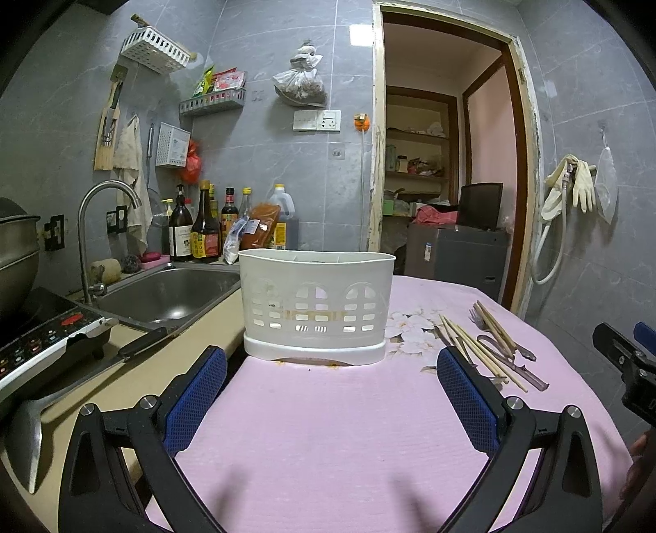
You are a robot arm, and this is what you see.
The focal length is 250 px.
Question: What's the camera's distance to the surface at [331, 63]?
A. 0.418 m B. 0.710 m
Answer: B.

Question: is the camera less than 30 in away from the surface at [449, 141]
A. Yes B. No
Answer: B.

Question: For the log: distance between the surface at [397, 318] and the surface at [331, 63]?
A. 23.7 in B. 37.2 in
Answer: B.

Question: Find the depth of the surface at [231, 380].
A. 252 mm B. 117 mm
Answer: A.

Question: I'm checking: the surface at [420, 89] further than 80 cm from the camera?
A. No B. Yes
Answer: B.

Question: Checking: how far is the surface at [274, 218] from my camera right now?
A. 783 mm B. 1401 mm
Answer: A.

